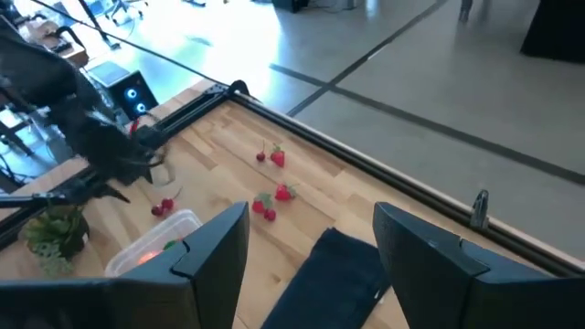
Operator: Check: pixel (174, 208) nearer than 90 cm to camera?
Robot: yes
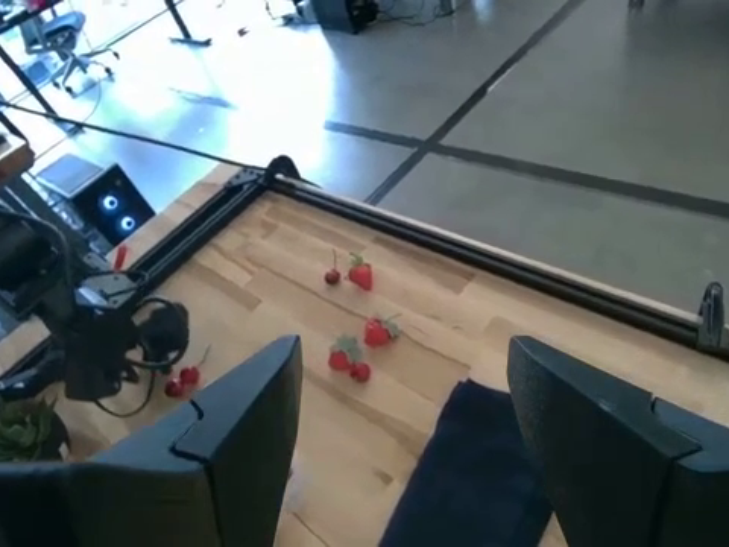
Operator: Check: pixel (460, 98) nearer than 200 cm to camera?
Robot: no
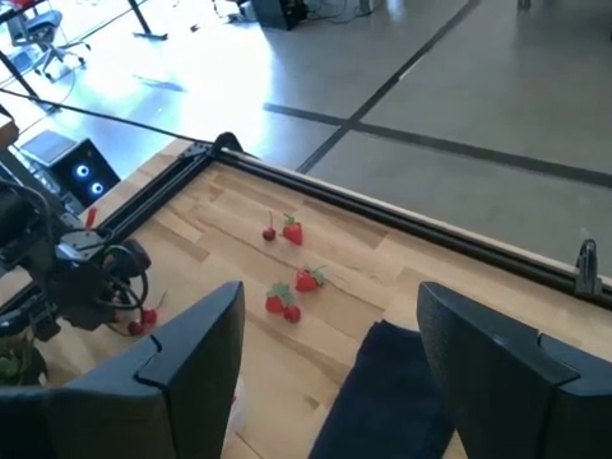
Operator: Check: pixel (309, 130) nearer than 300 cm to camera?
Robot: yes
